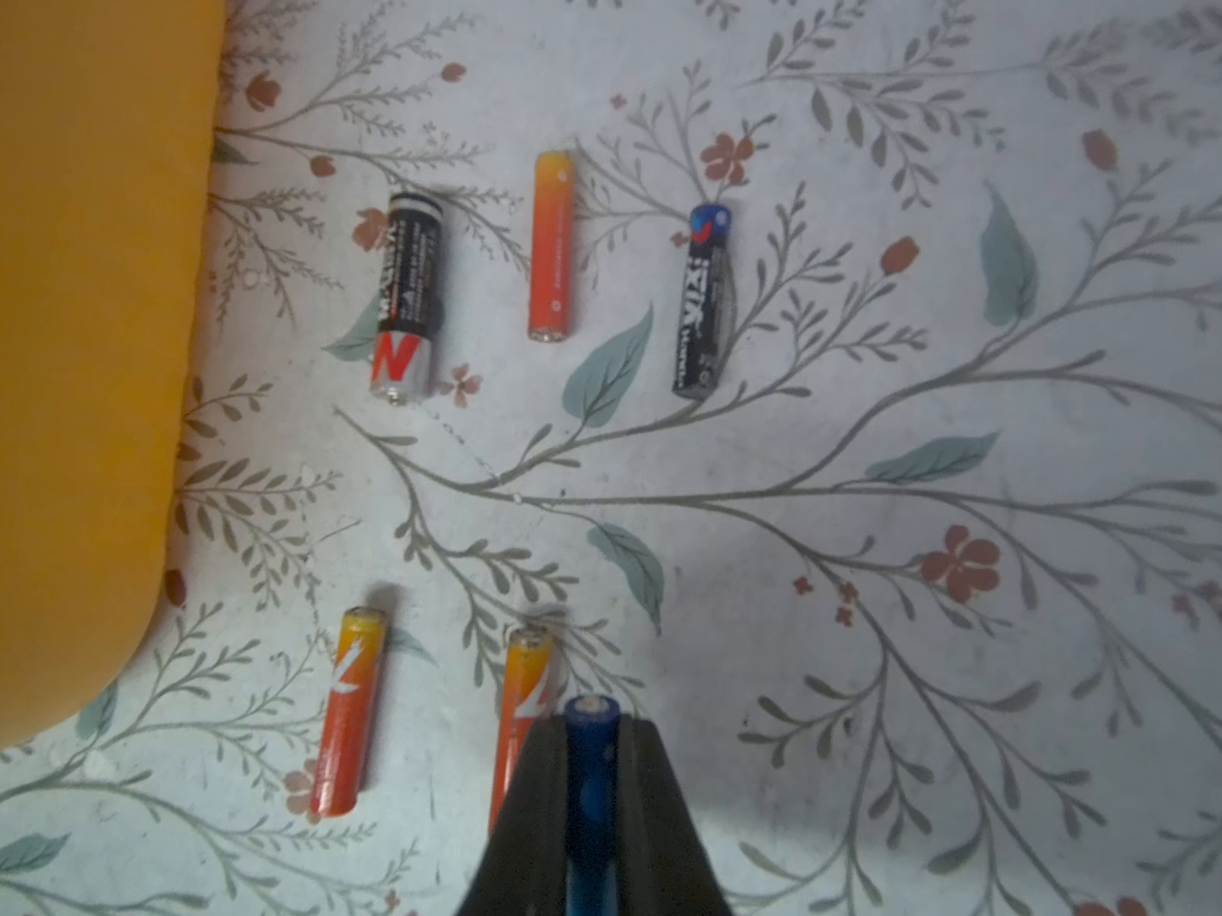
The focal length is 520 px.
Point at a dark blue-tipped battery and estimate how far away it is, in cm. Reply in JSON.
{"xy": [703, 296], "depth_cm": 12.2}
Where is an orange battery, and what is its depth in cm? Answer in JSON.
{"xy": [361, 635], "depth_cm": 12.5}
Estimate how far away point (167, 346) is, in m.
0.13
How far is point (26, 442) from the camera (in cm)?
9.8
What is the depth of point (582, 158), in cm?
13.9
